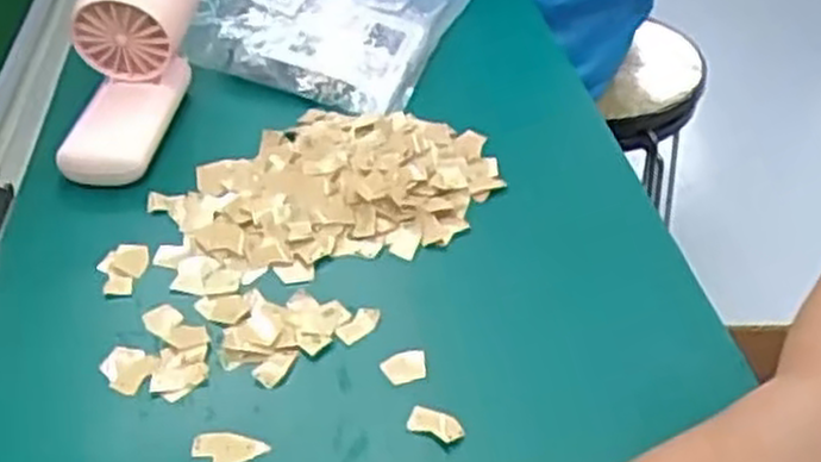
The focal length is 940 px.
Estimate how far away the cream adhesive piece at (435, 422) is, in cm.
33.3
